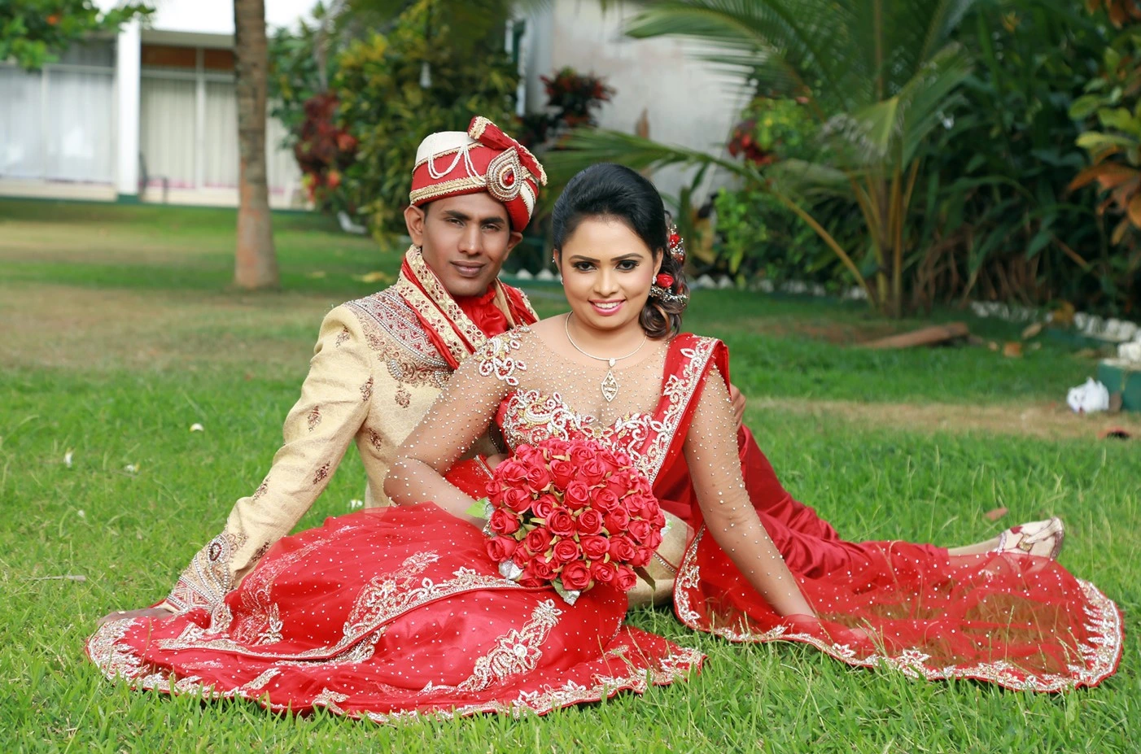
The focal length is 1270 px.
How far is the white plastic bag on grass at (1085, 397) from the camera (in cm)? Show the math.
Edge pixels: (1066, 396), (1109, 396)
True span ≈ 23.0 cm
Span in pixels = 1109 - 1066 = 43 px
Distance = focal length × true span / span in pixels = 1270 × 23.0 / 43 = 679.3 cm
